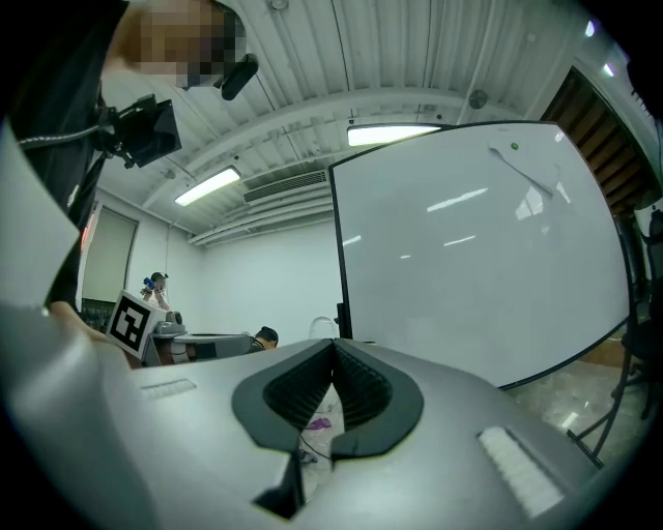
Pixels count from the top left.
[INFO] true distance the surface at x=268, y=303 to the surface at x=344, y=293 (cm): 250
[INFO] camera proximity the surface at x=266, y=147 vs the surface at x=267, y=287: surface at x=266, y=147
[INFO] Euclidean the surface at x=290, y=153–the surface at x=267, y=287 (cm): 214
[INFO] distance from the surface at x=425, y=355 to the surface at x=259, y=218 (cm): 278
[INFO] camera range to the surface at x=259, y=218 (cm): 246
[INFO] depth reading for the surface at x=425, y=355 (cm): 36
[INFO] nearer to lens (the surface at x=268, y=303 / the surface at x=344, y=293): surface at x=344, y=293
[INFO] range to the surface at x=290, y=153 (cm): 163
